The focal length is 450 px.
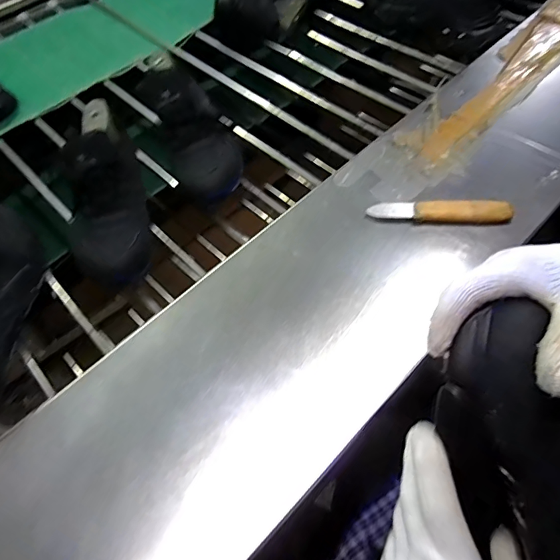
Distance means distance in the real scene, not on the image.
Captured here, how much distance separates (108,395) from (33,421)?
0.073 meters

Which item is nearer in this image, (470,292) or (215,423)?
(470,292)

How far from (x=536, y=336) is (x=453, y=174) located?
1.083 feet

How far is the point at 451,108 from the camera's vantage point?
2.088 feet

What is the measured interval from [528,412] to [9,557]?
1.653 feet

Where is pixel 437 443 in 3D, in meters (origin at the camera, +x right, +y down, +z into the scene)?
(0.111, 0.115, 0.320)

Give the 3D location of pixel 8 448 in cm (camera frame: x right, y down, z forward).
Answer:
(-25.6, 15.9, 42.6)

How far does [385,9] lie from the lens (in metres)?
0.802

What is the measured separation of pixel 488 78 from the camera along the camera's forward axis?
675mm

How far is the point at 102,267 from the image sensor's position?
50.9cm

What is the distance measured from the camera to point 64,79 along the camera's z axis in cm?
77.9

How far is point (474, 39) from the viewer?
2.505 ft

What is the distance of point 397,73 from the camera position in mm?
744

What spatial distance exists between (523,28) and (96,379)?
816 mm

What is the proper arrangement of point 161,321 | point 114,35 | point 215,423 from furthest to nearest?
point 114,35, point 161,321, point 215,423

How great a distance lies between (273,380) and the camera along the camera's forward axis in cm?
44.4

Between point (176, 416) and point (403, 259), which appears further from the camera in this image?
point (403, 259)

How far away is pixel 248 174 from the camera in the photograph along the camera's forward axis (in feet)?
3.478

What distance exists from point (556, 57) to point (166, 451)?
0.762 metres

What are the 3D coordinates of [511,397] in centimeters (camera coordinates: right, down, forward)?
(15.1, 7.7, 29.8)

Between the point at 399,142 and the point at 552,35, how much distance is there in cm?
35.8

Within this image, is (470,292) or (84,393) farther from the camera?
(84,393)

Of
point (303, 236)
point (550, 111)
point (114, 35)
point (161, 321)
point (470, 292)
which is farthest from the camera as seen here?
point (114, 35)
